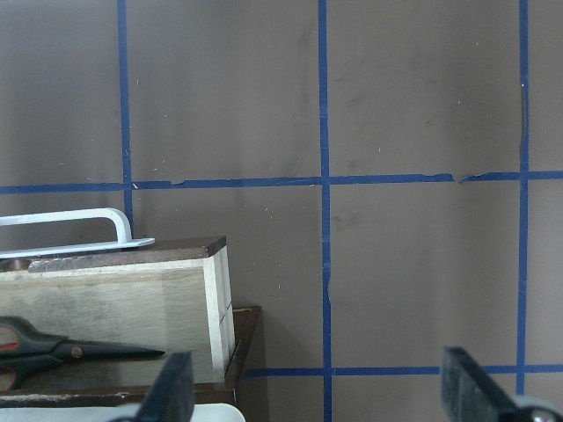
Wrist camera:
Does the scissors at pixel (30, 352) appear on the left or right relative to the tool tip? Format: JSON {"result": "left"}
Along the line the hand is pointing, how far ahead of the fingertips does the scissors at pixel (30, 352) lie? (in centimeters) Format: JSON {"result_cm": 21.5}
